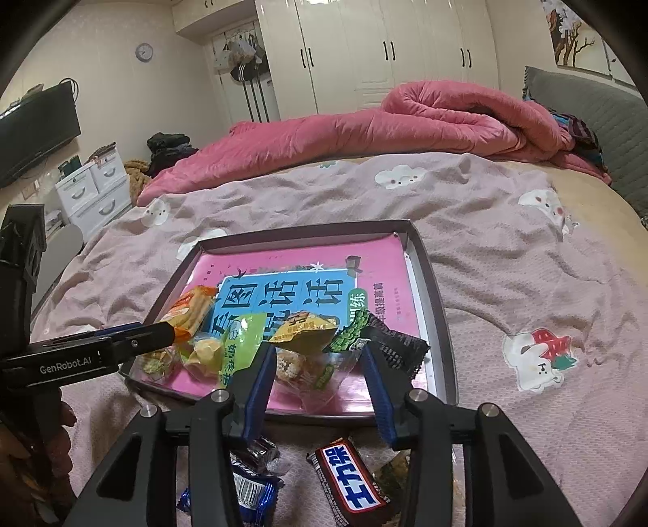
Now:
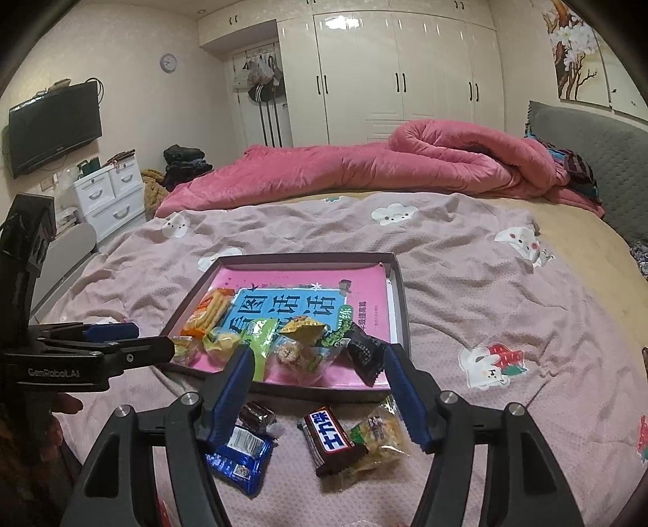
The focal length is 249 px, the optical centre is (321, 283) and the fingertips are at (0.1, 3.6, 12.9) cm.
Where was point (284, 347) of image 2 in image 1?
[280, 357]
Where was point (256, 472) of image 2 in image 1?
[259, 526]
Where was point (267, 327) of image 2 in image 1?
[257, 325]
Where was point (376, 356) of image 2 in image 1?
[406, 360]
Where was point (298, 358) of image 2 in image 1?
[300, 373]
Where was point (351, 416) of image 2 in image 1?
[377, 443]
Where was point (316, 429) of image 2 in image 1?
[334, 474]
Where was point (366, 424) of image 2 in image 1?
[402, 462]
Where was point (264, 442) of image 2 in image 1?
[265, 486]
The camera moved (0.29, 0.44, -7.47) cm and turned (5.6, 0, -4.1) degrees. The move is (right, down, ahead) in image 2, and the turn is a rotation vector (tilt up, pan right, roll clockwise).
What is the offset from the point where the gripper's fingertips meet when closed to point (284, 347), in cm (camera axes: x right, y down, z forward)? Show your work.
Same point in image 1: (280, 357)
Lens distortion: small
Corrected for the turn = (280, 357) rotated by (-5.6, 0, 4.1) degrees = (272, 381)
Disparity in y = 381 - 347 = 34 px
Pixels from centre = 381 - 283 = 98 px
Depth = (focal length · move down - pixels from centre · move ahead) / disparity = (249 · 0.44 - 98 · (-7.47)) / 34 = (109.56 - (-732.06)) / 34 = 841.62 / 34 = 24.8 cm
Right of the camera ≈ -3.8 cm
Down from the camera ≈ 6.5 cm
From the fingertips = (right, down, depth) - fingertips = (-3.8, 6.5, 24.8) - (0.1, 3.6, 12.9) = (-3.9, 2.9, 11.9) cm
Between the fingers? no
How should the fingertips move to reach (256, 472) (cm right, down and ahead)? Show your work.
Same point in image 1: (259, 526)
Lens distortion: too large to triangulate
Estimated depth ≈ 15.7 cm
Right of the camera ≈ -5.4 cm
Down from the camera ≈ 15.6 cm
From the fingertips = (right, down, depth) - fingertips = (-5.4, 15.6, 15.7) - (0.1, 3.6, 12.9) = (-5.5, 12.0, 2.8) cm
Between the fingers? no
